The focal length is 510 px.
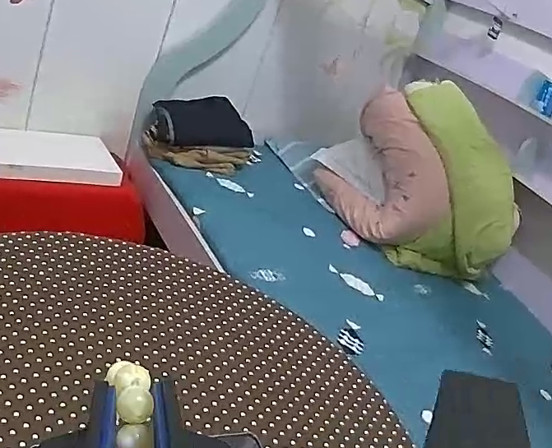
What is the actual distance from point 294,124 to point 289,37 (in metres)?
0.372

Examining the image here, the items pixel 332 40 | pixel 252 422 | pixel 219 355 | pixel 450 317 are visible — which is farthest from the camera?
pixel 332 40

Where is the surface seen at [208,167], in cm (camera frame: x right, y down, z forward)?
(-21.9, -18.8, 167.1)

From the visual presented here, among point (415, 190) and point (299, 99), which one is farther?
point (299, 99)

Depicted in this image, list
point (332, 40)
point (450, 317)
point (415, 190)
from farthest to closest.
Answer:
point (332, 40) > point (415, 190) > point (450, 317)

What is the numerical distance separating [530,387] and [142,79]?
159.4 centimetres

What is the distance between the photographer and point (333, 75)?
6.846ft

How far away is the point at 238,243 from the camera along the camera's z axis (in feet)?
4.301

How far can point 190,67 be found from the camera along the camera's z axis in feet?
5.753

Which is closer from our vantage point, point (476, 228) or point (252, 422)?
point (252, 422)

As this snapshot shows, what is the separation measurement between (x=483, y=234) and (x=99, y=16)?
1436 millimetres

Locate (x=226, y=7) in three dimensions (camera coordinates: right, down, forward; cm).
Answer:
(-14.0, -77.6, 171.3)

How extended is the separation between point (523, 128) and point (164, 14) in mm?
1366

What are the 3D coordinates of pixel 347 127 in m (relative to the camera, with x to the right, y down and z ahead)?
(0.331, -0.429, 2.242)

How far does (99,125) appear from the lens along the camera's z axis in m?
1.724

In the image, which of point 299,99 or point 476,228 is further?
point 299,99

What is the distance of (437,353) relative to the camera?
1222 mm

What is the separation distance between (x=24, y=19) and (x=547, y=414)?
1.935 meters

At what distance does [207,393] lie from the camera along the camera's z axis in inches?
16.42

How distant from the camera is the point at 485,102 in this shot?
189.1 cm

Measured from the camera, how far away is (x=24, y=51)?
1449 millimetres

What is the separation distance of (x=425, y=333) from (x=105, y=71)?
1.312m

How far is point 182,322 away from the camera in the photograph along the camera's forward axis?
0.488 metres
